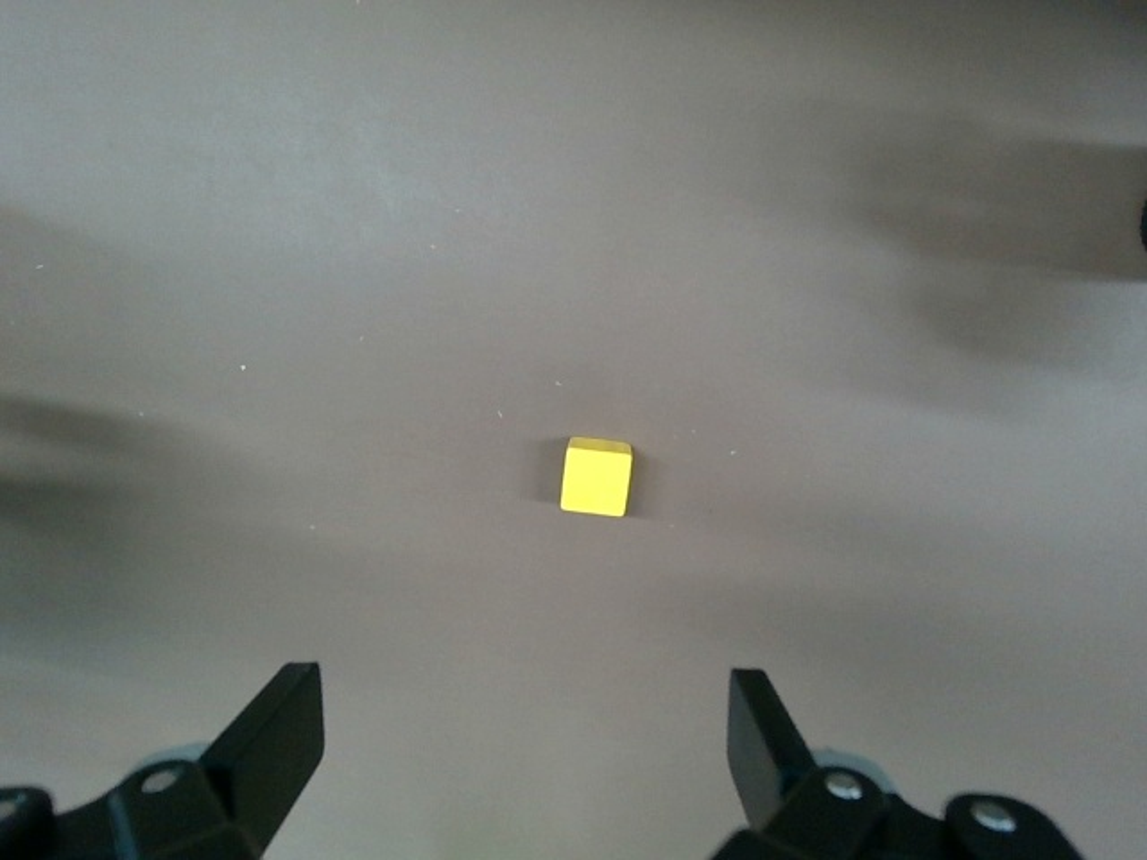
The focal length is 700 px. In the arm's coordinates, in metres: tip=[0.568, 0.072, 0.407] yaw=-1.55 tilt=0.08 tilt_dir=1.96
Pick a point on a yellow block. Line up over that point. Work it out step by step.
Yellow block: pixel (599, 464)
Spot straight below the gripper: (596, 433)
Error right in the image ≈ 0.004 m
Error up in the image ≈ -0.017 m
Image right, in the arm's axes = (cos(yaw), sin(yaw)) = (cos(-1.55), sin(-1.55)) = (0.021, -1.000)
Image up, in the arm's axes = (-sin(yaw), cos(yaw)) = (1.000, 0.021)
Move = error right × image right + error up × image up = 0.004 × (0.021, -1.000) + (-0.017) × (1.000, 0.021) = (-0.017, -0.004) m
Goal = tip + move = (0.568, 0.072) + (-0.017, -0.004) = (0.551, 0.068) m
Length of the move = √((-0.017)² + (-0.004)²) = 0.017 m
Lined up to begin with (within 0.02 m)? 0.017 < 0.02, so yes
